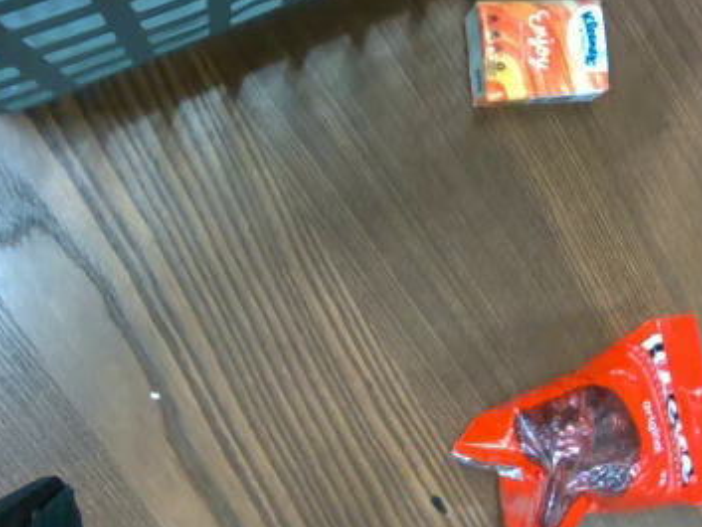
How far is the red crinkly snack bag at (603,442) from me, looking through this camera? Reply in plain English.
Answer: 13.5 inches or so.
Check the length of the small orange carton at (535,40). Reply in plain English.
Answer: Roughly 3.0 inches at its longest.
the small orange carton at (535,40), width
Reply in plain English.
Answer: 2.1 inches
